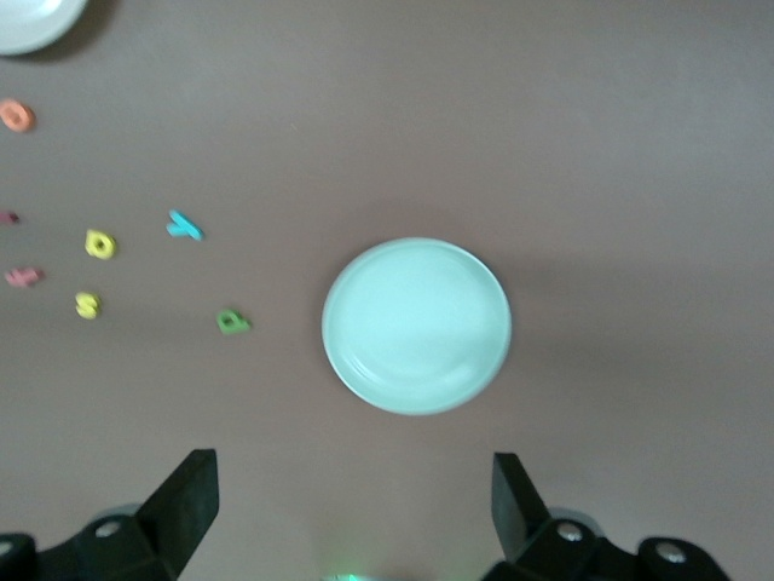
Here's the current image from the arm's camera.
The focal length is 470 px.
**How far to the side of the end effector does the blue plate near (417, 314) lie?**
right 1.8 inches

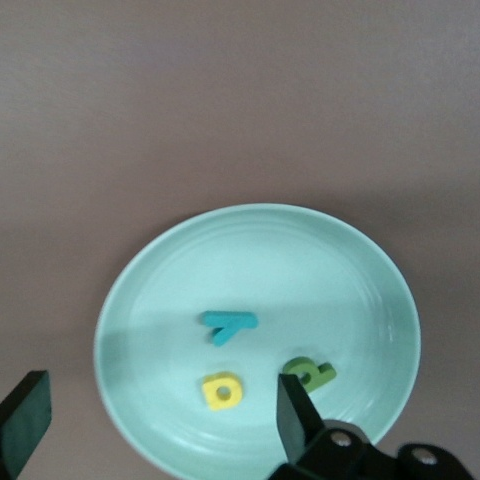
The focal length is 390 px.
**How far to the side of the end effector does the blue plate near (328, 297) lie?**
right 3.9 inches

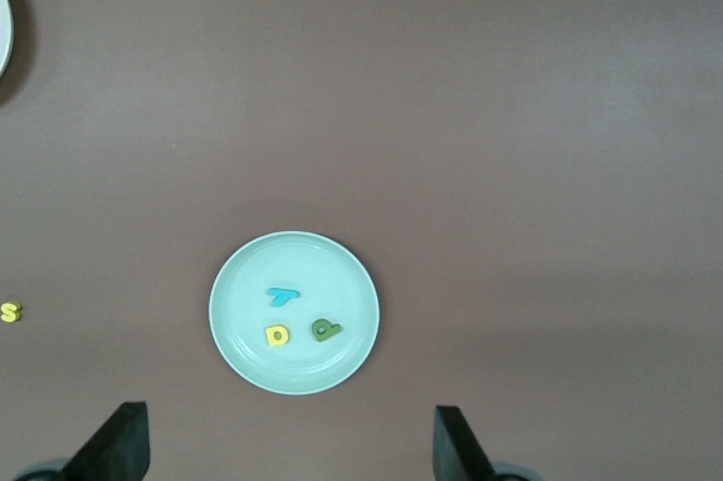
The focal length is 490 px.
**How far to the side of the end effector does the blue plate near (294, 307) lie?**
left 1.0 inches

